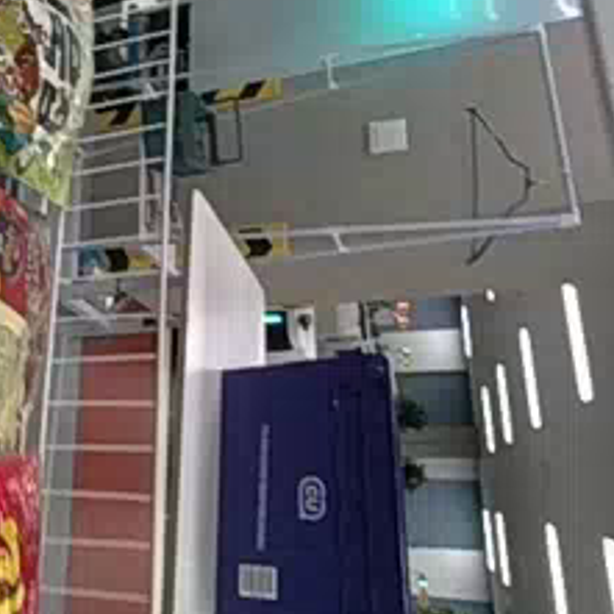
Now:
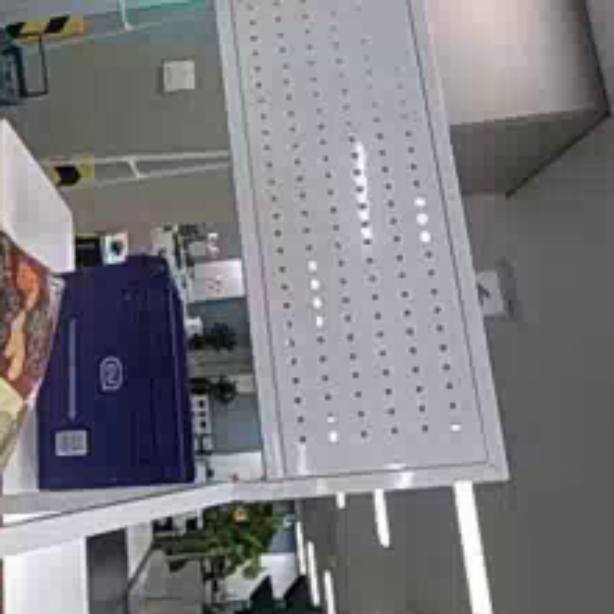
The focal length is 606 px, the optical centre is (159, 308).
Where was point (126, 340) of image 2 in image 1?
[332, 457]
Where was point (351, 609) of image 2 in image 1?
out of view
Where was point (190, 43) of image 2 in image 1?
[405, 98]
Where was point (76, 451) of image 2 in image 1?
[264, 594]
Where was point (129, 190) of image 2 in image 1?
[329, 264]
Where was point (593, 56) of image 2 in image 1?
out of view
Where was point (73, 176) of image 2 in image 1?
[264, 247]
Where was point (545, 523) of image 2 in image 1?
out of view
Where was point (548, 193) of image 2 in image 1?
out of view
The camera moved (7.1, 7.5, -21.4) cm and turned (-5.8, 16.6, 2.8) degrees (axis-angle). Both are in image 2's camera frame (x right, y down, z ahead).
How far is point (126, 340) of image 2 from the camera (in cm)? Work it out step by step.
Same point in image 1: (332, 457)
Lens distortion: small
With the camera's turn undone = (332, 457) rotated by (5.8, -16.6, -2.8) degrees = (156, 385)
Disparity in y = 385 - 340 = 45 px
Pixels from centre = 385 - 308 = 77 px
Depth = (focal length * move down - pixels from centre * move ahead) / disparity = (606 * 7.5 - 77 * (-21.4)) / 45 = (4545 - (-1647.8)) / 45 = 6192.8 / 45 = 137.6 cm
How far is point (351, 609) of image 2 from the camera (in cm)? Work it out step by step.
Same point in image 1: out of view, so can't triangulate
Depth: about 491.9 cm
